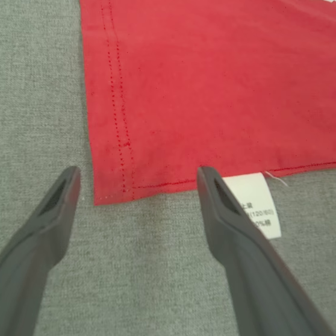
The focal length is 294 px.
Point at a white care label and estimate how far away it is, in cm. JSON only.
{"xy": [260, 210], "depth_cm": 13.5}
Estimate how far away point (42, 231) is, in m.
0.077
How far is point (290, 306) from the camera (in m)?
0.057
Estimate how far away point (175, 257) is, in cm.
12.8
